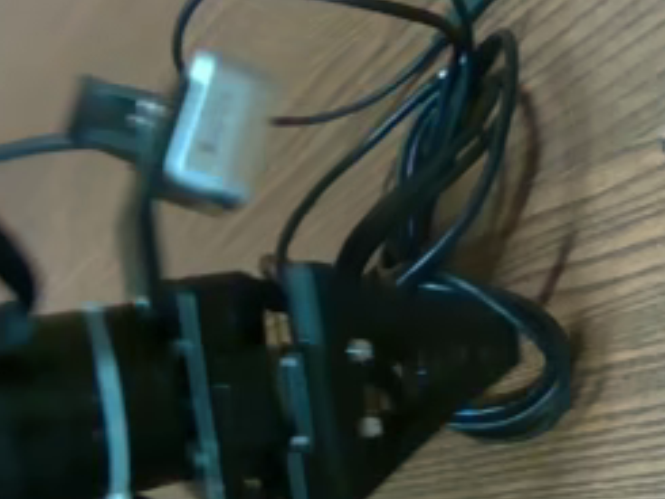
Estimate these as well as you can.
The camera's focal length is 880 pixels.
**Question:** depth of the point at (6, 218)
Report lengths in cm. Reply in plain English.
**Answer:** Roughly 86.5 cm.

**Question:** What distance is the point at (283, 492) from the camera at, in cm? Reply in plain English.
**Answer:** Roughly 23.4 cm.

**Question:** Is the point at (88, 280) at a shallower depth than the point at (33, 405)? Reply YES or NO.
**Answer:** NO

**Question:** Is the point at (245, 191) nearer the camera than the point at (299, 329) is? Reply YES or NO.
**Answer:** NO

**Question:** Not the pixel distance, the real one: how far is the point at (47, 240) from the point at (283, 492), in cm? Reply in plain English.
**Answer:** The distance is about 57.7 cm.

